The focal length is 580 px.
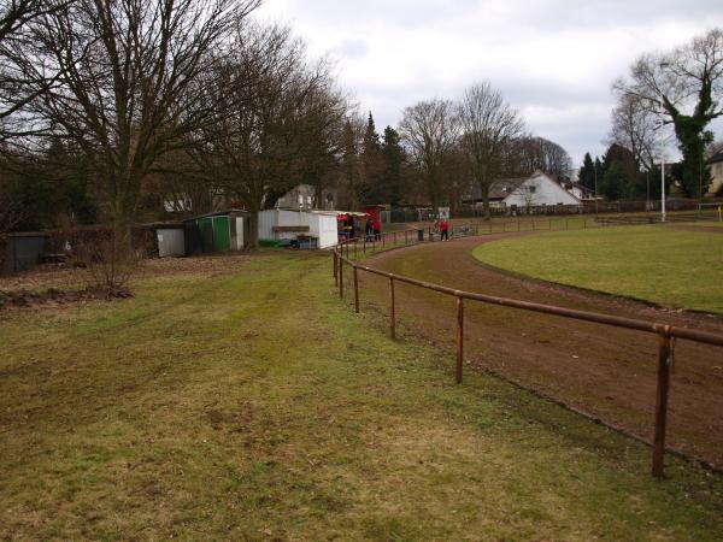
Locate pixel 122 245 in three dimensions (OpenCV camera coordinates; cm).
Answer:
(-780, -84, 1877)

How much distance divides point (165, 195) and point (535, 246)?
34114mm

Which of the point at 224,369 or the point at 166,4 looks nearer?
the point at 224,369

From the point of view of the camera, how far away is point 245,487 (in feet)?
12.4

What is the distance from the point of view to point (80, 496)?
146 inches

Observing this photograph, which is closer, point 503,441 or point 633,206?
point 503,441

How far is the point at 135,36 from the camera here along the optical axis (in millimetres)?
21109

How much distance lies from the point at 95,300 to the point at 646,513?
12.9 meters

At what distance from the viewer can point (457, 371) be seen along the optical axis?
6.23 m

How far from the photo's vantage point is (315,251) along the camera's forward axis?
3425 centimetres

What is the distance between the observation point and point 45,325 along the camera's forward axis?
1047 cm

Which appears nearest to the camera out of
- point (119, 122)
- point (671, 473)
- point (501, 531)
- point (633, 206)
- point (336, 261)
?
point (501, 531)

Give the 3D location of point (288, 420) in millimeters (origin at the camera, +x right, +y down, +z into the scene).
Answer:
(-639, 1314, 5043)

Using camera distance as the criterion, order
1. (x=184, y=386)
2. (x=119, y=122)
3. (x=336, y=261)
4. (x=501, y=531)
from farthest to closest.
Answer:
(x=119, y=122), (x=336, y=261), (x=184, y=386), (x=501, y=531)

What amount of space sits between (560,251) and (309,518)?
26.2 metres

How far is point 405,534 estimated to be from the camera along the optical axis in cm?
317

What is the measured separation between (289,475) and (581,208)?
7913cm

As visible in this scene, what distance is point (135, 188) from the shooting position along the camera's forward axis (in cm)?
2348

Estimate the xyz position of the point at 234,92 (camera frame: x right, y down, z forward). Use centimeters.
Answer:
(-517, -728, 2341)

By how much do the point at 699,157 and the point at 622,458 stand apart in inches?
3091

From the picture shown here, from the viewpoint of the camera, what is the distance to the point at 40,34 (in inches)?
542

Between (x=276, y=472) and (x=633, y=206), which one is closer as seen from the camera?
(x=276, y=472)

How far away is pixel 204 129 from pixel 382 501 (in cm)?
2195
